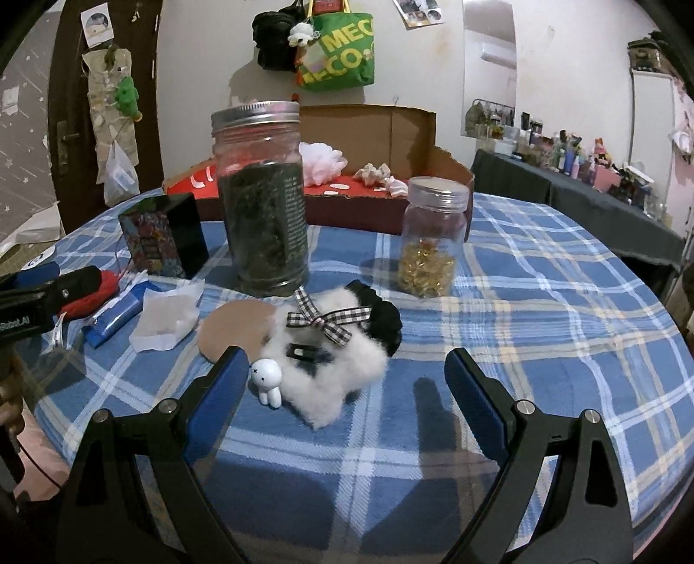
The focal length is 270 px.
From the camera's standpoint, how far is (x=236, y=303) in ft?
0.541

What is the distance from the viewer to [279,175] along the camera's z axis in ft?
0.471

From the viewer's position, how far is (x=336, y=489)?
0.079m

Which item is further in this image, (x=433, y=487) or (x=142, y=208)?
(x=142, y=208)

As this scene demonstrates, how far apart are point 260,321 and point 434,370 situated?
0.102 meters

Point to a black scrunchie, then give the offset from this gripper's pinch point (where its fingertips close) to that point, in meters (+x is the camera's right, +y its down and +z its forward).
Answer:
[381, 317], offset (0.016, -0.018, -0.010)

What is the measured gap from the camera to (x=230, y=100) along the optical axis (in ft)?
3.641

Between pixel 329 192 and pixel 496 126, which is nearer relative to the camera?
pixel 329 192

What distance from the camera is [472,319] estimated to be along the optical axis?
6.17 inches

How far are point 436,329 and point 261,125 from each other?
0.507ft

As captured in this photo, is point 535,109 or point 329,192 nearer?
point 329,192

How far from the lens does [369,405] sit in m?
0.113

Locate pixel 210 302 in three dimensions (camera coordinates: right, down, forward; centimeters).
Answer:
(-9.4, 1.8, 17.0)

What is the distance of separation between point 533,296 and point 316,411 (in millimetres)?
183

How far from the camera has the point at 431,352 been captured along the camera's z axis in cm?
14.0

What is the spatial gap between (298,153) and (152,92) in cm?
177.1

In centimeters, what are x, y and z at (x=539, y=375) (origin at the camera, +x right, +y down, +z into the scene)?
(11.3, 5.7, 11.7)

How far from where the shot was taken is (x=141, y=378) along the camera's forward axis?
0.113 m
